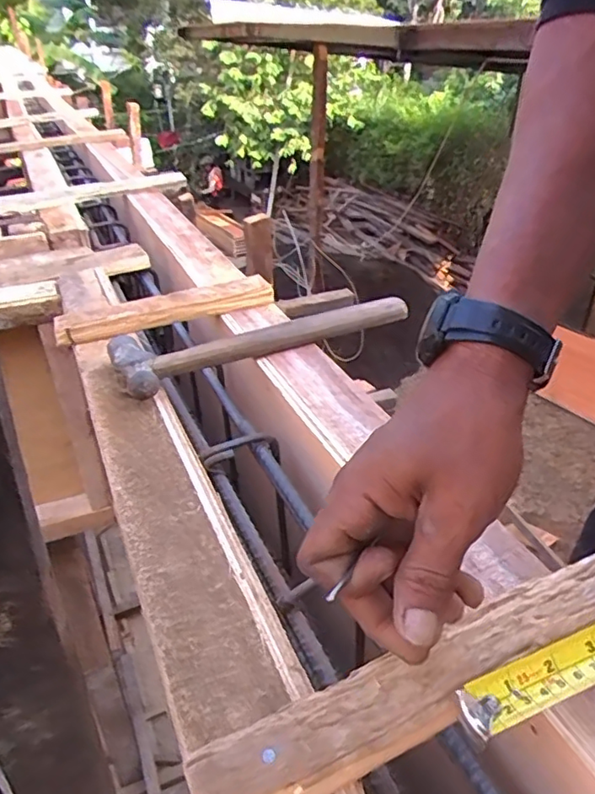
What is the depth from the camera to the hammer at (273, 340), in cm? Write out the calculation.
Edges: (109, 361), (404, 319)
Actual size across the view ≈ 30.6 cm
Size in the image = √((404 - 109)² + (361 - 319)²) = 298 px
Focal length ≈ 570 px
Depth = focal length · actual size / size in the image = 570 · 30.6 / 298 = 58.5 cm
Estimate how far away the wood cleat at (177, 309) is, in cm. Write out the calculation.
Edges: (54, 333), (271, 287)
Actual size across the view ≈ 25.1 cm
Size in the image = √((271 - 54)² + (333 - 287)²) = 222 px
Depth = focal length · actual size / size in the image = 570 · 25.1 / 222 = 64.4 cm
